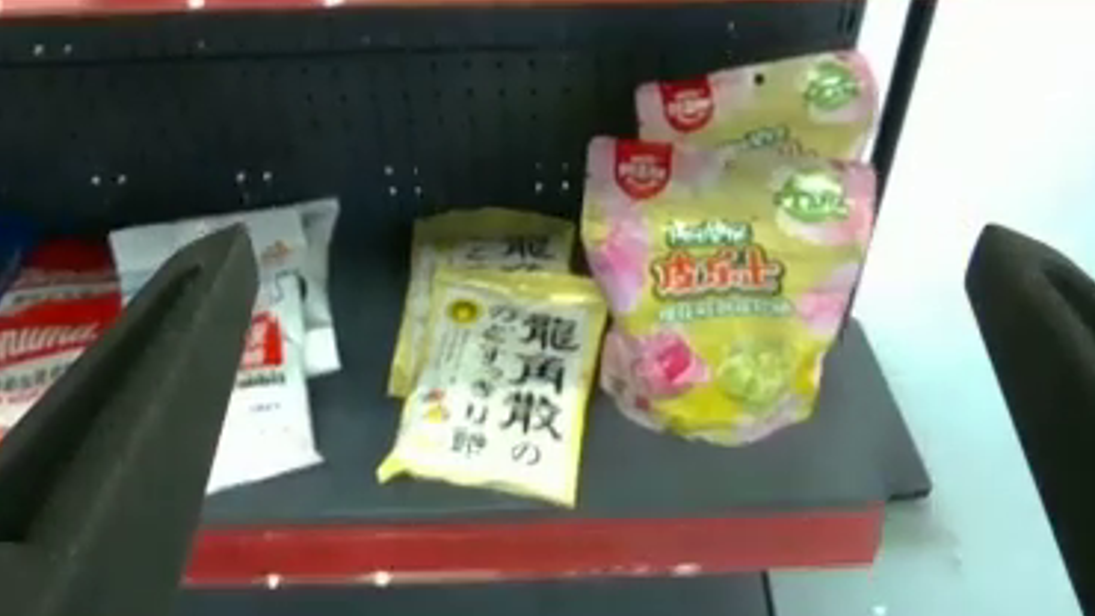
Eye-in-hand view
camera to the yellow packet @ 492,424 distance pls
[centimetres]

65.2 cm

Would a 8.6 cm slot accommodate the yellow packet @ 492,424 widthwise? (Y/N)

N

